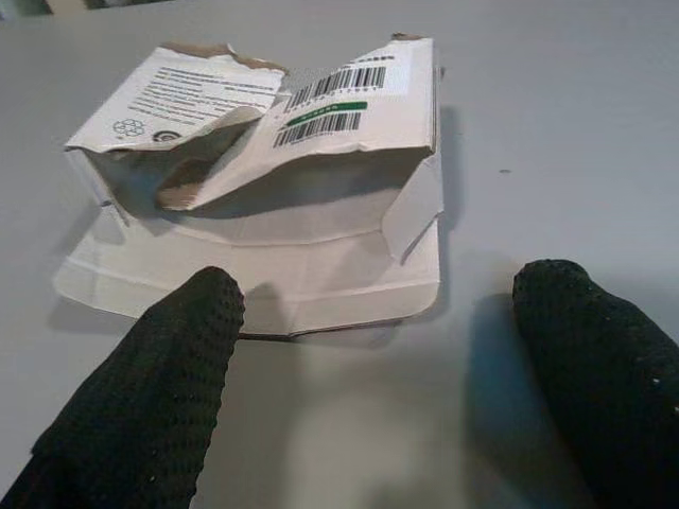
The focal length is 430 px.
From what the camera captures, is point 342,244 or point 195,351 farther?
point 342,244

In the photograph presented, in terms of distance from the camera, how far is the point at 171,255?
0.441 ft

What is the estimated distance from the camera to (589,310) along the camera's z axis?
0.237 feet

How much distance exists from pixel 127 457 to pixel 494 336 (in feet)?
0.263

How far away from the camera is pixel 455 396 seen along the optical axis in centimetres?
9.4

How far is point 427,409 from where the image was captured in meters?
0.093

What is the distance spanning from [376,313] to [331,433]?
1.17 inches

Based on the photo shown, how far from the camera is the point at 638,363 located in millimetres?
61

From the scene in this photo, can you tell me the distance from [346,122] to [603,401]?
9.0 cm

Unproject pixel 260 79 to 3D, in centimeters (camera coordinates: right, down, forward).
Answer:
(-3.3, -7.1, 17.1)

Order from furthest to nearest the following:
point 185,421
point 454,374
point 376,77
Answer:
1. point 376,77
2. point 454,374
3. point 185,421

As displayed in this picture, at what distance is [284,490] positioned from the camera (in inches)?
3.33

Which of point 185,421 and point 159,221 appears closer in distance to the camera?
point 185,421

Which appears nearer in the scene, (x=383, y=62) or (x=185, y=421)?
(x=185, y=421)

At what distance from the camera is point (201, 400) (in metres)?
0.073

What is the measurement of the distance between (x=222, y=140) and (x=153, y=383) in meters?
0.106

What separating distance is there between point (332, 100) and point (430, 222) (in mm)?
56

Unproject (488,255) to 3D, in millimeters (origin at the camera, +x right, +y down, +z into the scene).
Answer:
(40, 0, 119)

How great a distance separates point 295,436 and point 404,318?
0.038 metres

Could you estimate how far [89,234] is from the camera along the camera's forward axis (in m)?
0.134

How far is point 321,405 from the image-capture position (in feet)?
0.316

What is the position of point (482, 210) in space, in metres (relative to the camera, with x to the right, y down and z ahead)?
(0.042, -0.014, 0.131)

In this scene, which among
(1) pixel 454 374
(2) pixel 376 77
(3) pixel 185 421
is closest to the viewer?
(3) pixel 185 421
